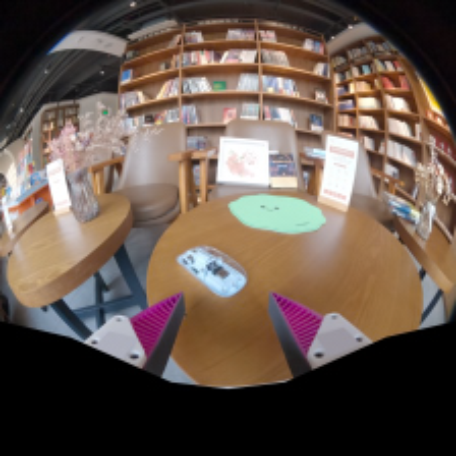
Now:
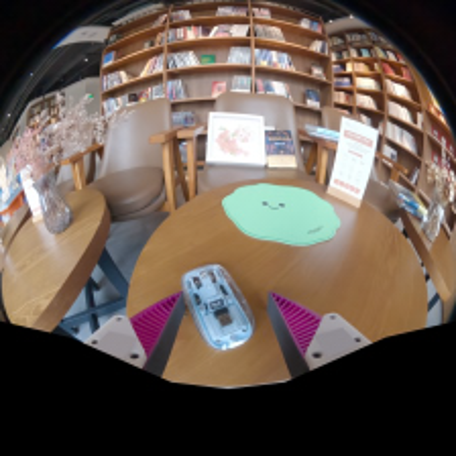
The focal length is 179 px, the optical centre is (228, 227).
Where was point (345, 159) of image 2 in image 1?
[331, 171]
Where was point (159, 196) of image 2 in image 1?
[174, 208]
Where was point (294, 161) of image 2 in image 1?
[295, 182]
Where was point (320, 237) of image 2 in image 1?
[306, 228]
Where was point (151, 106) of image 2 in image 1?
[168, 128]
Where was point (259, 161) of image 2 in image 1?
[264, 182]
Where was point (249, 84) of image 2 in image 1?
[257, 111]
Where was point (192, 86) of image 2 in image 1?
[205, 112]
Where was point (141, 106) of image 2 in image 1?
[158, 127]
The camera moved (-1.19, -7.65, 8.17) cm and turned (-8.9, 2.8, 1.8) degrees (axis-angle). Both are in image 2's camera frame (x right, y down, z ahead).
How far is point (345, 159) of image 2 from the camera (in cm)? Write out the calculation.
In image 1: (331, 171)
Lens distortion: too large to triangulate
Depth ~ 35.9 cm
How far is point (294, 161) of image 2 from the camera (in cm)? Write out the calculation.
In image 1: (295, 182)
Lens distortion: too large to triangulate
Depth ~ 82.4 cm
